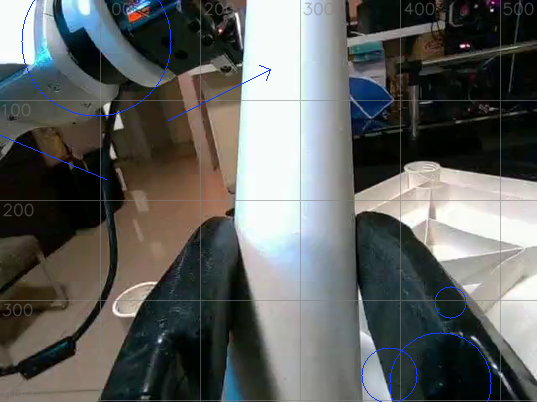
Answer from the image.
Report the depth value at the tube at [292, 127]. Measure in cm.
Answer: 10.3
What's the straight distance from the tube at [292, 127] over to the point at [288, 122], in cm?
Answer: 0.2
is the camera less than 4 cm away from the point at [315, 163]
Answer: No.
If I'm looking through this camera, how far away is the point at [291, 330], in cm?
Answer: 9.2
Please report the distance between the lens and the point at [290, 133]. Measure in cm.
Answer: 10.3
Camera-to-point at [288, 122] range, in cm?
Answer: 10.3
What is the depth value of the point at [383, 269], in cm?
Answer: 8.7
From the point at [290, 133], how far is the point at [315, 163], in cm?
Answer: 1.2
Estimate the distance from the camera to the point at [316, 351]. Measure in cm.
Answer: 9.1
